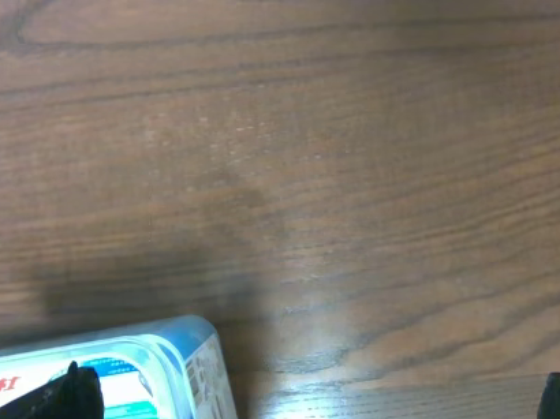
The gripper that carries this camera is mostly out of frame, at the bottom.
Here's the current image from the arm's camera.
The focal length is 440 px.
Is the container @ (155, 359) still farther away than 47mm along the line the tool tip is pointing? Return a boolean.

True

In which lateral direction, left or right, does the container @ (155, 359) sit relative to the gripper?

The side of the gripper that the container @ (155, 359) is on is the left.

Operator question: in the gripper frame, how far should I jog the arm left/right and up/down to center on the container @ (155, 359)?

The alignment correction needed for the container @ (155, 359) in gripper coordinates is 69mm left and 50mm down.

